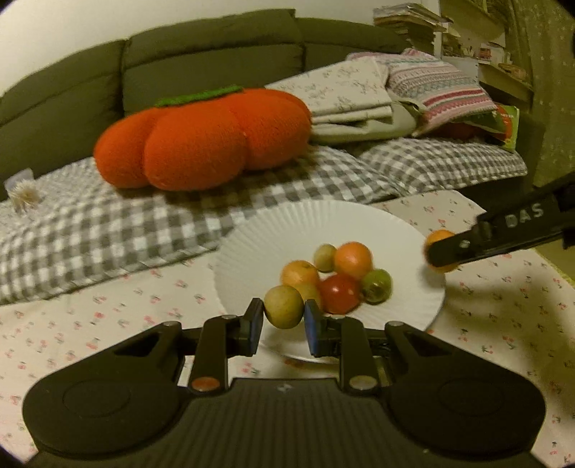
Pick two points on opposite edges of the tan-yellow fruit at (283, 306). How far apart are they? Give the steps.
Physical span ≈ 2.5 cm
Opposite edges: (283, 285), (283, 328)
Span in pixels = 328 − 285 = 43 px
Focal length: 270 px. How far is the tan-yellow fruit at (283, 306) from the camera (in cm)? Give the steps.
Depth = focal length × physical span ÷ span in pixels = 270 × 2.5 ÷ 43 = 15.7 cm
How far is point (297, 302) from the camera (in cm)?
14.5
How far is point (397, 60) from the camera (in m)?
0.543
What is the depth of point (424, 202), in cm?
36.0
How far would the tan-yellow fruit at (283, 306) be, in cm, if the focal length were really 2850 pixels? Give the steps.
Depth = focal length × physical span ÷ span in pixels = 2850 × 2.5 ÷ 43 = 165.7 cm
